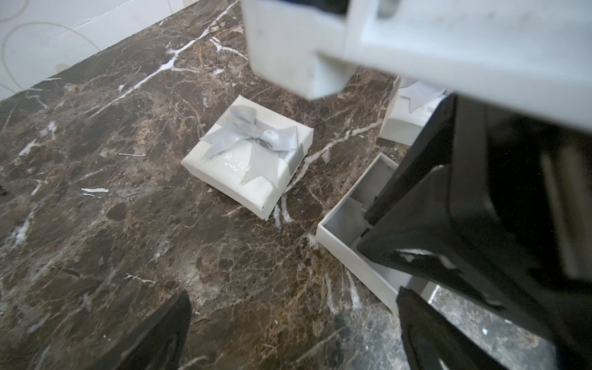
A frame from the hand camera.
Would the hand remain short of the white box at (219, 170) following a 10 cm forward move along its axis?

No.

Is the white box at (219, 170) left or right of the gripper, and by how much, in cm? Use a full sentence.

The lateral offset of the white box at (219, 170) from the gripper fingertips is 5 cm to the left.

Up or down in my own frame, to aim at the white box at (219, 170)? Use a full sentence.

In the wrist camera frame, the gripper points at the white box at (219, 170) by going up.

